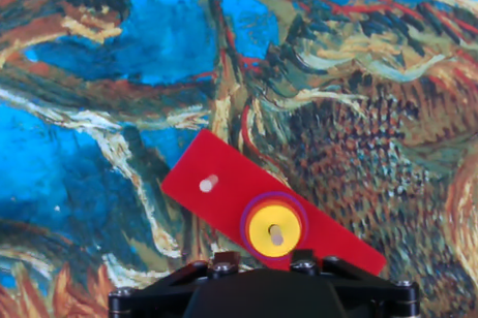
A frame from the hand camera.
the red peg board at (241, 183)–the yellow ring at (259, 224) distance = 43 mm
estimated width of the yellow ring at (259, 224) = 38 mm
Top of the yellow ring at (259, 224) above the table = 43 mm
